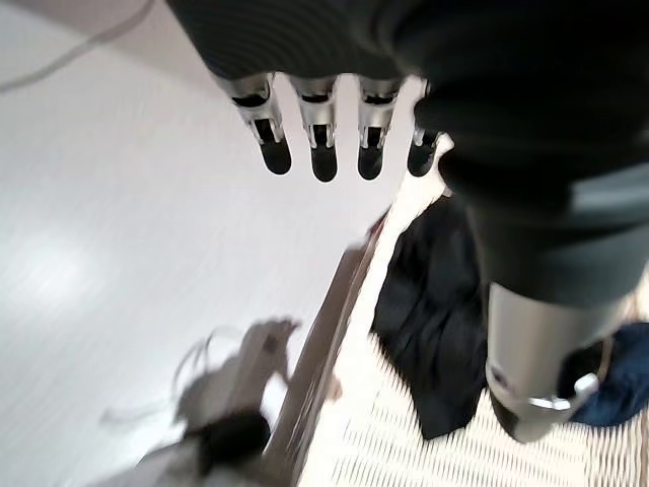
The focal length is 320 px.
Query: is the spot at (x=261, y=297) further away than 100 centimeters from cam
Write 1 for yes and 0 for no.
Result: 0
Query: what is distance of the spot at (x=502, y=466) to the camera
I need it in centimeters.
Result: approximately 33.4 centimeters
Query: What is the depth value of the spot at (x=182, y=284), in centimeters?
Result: approximately 70.4 centimeters
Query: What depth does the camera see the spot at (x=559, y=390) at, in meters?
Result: approximately 0.086 meters
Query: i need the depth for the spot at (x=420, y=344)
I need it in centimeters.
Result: approximately 33.5 centimeters
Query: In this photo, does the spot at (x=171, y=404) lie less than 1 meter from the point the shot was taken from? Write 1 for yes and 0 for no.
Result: 1
